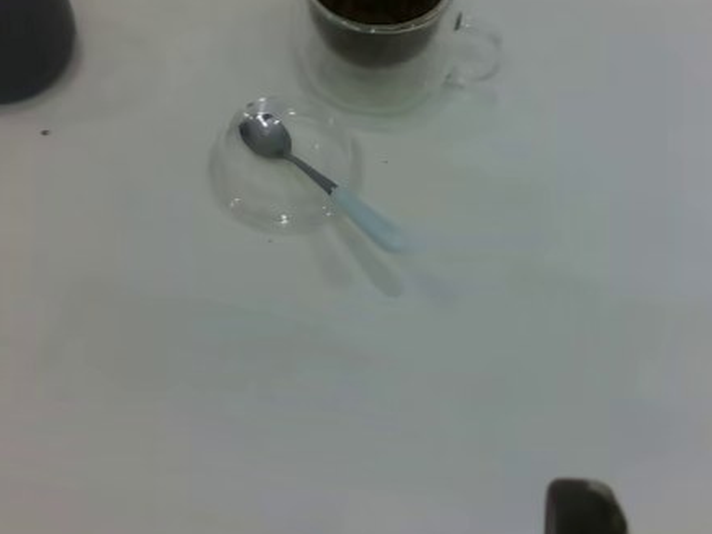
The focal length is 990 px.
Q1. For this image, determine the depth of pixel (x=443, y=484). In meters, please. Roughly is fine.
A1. 0.47 m

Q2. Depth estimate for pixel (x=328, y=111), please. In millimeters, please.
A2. 584 mm

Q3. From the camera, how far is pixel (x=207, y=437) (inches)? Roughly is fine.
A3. 19 in

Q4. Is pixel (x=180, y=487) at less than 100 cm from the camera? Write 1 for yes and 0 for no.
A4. 1

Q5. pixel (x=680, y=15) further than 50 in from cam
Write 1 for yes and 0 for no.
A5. 0

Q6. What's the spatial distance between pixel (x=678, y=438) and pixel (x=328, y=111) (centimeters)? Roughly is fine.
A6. 27 cm

